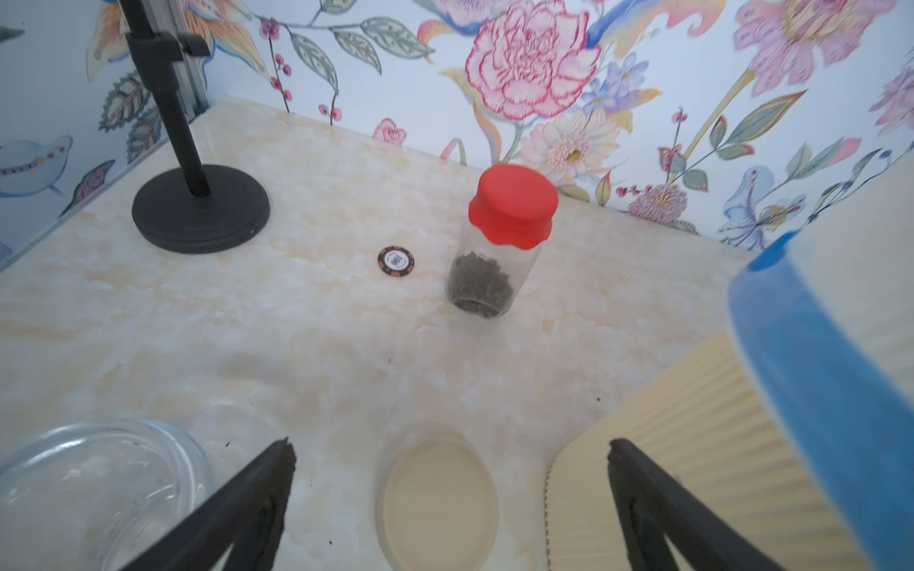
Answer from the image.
[request] From the wrist camera, does the beige lid near x=437, y=500 show up left or right of the gripper?
[reply] Left, no doubt.
[request] Which direction, up or down in its own view, must the hand go to point right at the beige lid near x=437, y=500?
[reply] Down, as the camera sees it.
[request] How far forward is the red-capped jar near x=494, y=246, measured from the fingertips along where the gripper points? Use inches. Roughly is fine.
[reply] About 7 inches along the axis.
[request] Tell me how far into the scene the beige lid near x=437, y=500 sits, measured from the camera. Use inches. Roughly is fine.
[reply] Around 9 inches.
[request] The red-capped jar near x=494, y=246 — left of the gripper or not?
[reply] no
